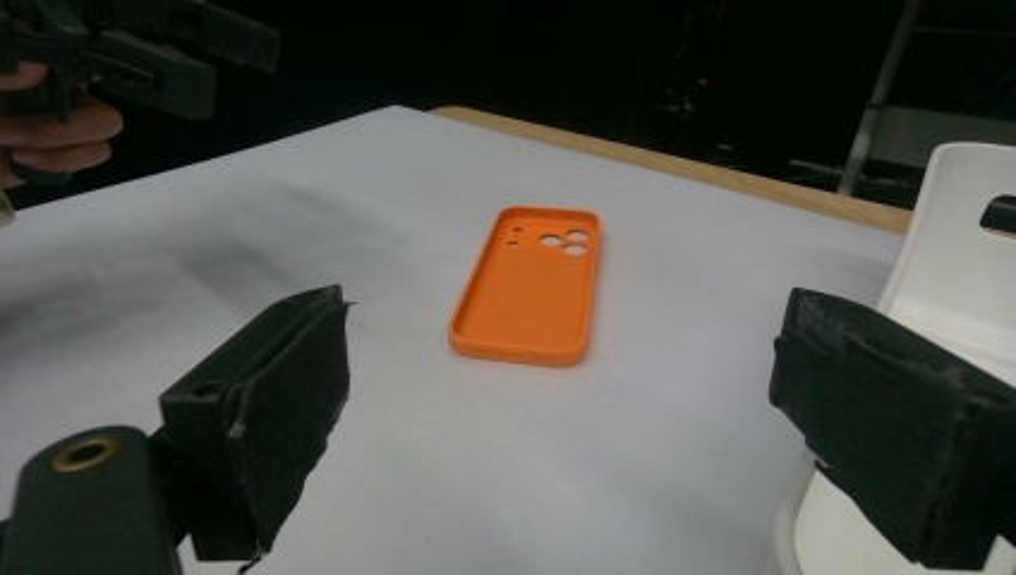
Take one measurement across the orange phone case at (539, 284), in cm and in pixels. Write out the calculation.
True size ≈ 7.6 cm
Edges: (471, 277), (593, 291)
Size in the image = √((593 - 471)² + (291 - 277)²) = 123 px
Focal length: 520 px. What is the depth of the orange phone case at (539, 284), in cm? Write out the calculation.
Depth = focal length · true size / size in the image = 520 · 7.6 / 123 = 32.1 cm
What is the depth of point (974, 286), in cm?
26.8
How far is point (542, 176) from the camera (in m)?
0.47
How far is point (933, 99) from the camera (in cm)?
145.9
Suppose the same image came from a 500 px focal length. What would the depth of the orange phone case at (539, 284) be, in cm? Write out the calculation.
Depth = focal length · true size / size in the image = 500 · 7.6 / 123 = 30.9 cm
